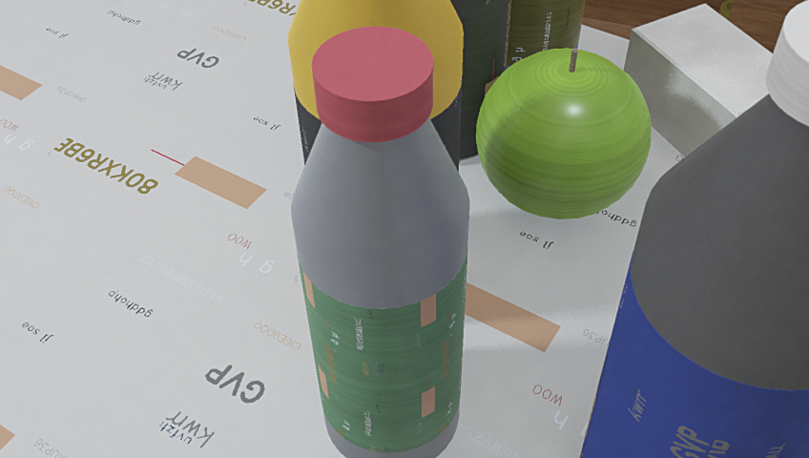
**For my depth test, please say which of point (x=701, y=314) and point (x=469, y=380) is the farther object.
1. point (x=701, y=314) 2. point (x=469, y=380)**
2.

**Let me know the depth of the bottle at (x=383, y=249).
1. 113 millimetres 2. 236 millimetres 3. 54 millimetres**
2.

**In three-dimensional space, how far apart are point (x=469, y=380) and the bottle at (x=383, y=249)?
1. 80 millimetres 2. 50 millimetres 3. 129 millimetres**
3.

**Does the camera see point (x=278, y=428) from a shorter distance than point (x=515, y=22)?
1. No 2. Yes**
2.

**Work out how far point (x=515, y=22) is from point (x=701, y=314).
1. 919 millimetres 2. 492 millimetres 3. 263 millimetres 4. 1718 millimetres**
3.

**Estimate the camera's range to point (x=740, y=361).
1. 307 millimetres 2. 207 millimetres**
2.

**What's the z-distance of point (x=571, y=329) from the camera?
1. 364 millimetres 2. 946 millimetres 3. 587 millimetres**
1.

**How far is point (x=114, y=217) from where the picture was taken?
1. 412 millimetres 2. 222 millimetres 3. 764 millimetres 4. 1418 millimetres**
1.

